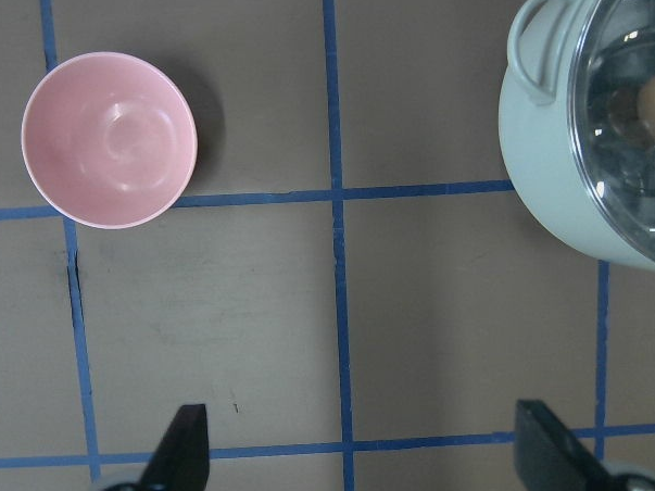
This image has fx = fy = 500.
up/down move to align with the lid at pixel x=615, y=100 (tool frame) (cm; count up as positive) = 13.7
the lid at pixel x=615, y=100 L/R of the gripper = right
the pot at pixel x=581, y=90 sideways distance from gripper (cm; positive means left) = -14.9
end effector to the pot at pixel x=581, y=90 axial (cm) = 16.0
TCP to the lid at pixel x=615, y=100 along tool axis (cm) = 25.4
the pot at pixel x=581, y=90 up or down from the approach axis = up
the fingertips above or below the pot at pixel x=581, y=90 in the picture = below
